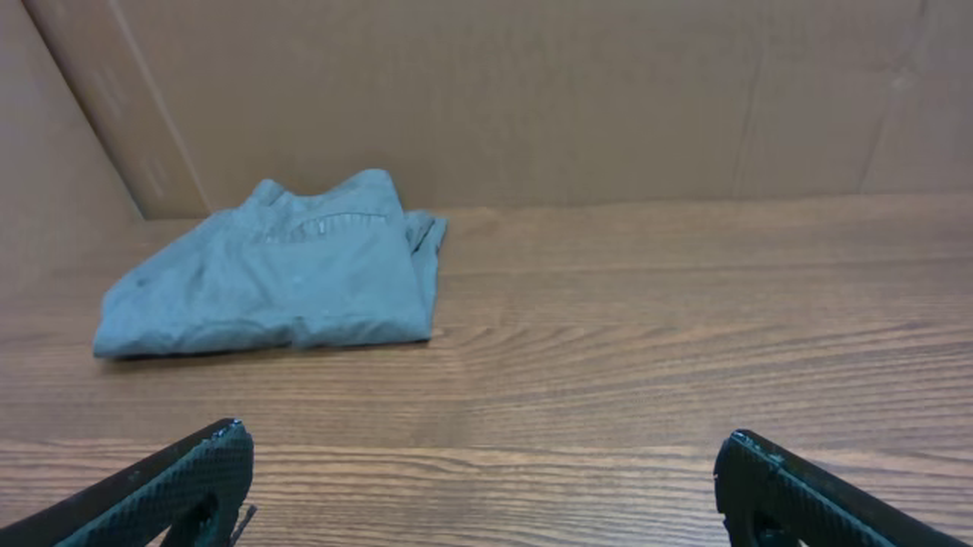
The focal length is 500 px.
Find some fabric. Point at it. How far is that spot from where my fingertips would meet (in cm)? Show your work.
Where the fingertips would meet: at (482, 449), depth ≈ 9.5 cm
Fabric: at (301, 271), depth ≈ 43.9 cm
Ahead = object depth - fingertip depth = 43.9 - 9.5 = 34.4 cm
Right of the fingertips ≈ -16.5 cm
Down from the fingertips ≈ -3.7 cm
Distance = √(ahead² + right² + down²) = √(34.4² + (-16.5)² + (-3.7)²) = 38.3 cm
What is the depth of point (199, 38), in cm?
52.6
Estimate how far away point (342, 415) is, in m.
0.331
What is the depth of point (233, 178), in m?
0.620
